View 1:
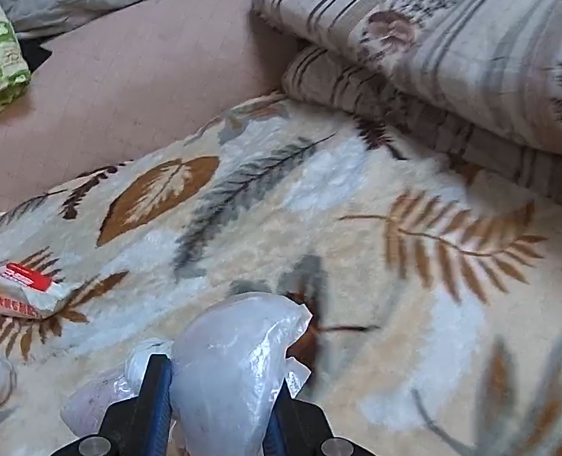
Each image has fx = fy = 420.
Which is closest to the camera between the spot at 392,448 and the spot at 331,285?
spot at 392,448

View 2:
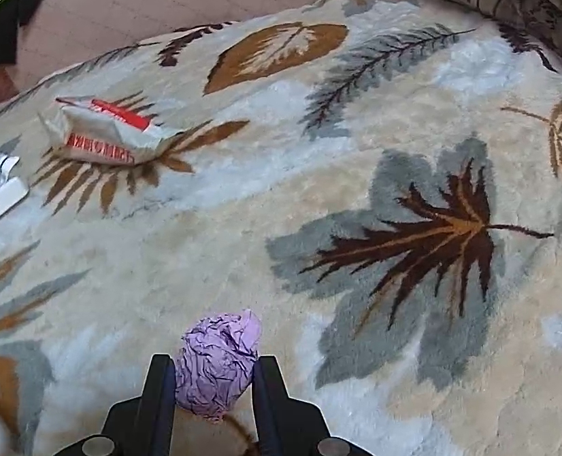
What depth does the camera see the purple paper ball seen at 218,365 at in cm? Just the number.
10.0

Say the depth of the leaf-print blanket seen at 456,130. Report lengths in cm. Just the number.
25.0

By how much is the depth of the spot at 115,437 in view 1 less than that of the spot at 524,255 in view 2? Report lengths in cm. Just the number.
10.7

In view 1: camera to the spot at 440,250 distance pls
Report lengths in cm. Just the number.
29.4

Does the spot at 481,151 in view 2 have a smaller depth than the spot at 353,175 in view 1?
yes

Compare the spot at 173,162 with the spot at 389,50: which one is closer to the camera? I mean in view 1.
spot at 389,50

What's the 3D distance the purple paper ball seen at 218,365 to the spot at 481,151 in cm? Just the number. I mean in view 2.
21.2

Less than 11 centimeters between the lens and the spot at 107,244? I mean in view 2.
no

